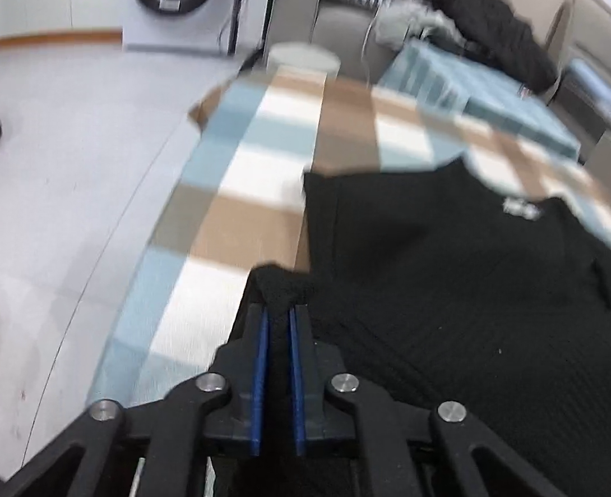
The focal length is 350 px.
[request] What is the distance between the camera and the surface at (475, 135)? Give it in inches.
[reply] About 19.8 in
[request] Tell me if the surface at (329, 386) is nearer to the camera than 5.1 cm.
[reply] Nope
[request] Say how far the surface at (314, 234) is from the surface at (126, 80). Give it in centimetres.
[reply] About 157.7 cm
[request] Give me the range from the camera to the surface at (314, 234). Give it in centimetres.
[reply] About 25.1 cm
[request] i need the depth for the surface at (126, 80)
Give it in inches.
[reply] About 52.7 in
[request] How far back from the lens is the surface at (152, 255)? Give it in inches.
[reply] About 9.0 in
